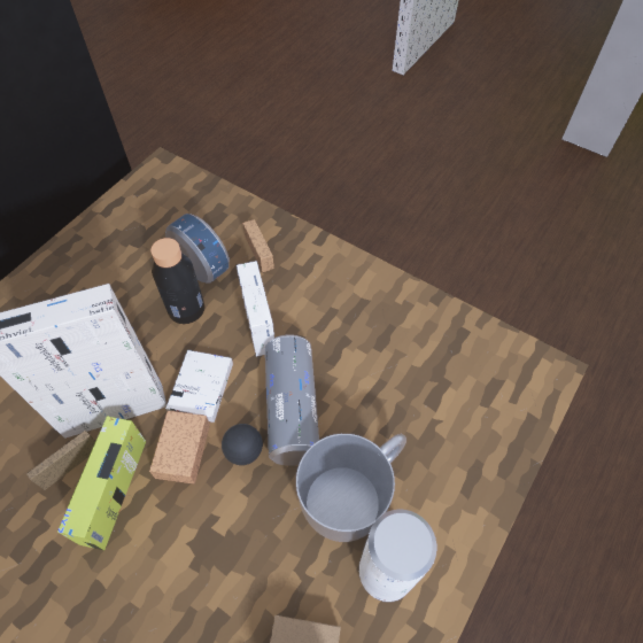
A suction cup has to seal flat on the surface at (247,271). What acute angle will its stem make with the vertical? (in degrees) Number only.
0

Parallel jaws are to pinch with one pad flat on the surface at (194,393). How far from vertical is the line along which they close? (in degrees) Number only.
0

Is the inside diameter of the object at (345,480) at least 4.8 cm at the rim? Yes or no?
yes

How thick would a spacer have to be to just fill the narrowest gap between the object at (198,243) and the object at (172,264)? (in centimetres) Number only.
1.3

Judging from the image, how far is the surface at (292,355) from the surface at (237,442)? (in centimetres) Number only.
10.9

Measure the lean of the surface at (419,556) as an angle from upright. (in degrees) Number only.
90

